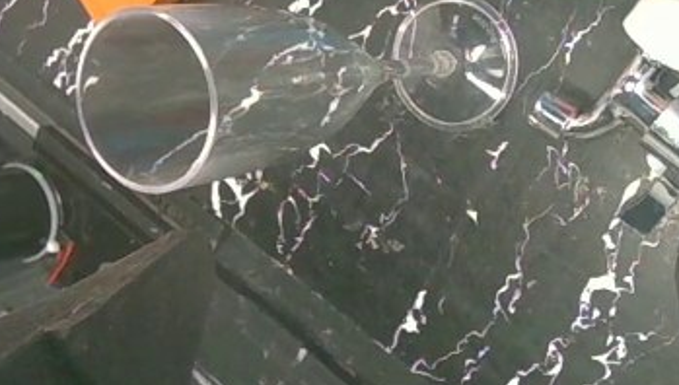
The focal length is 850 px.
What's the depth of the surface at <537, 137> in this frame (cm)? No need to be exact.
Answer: 40
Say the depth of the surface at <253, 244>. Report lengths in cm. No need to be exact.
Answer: 51
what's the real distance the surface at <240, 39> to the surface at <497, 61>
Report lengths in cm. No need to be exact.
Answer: 19
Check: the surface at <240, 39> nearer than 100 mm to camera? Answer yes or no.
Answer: no
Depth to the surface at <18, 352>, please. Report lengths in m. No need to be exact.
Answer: 0.09
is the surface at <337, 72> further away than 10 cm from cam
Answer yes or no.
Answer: yes
